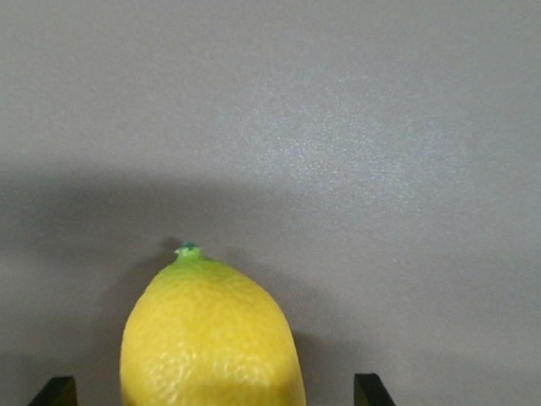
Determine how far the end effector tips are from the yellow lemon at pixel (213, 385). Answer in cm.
Looks like 3.7 cm.
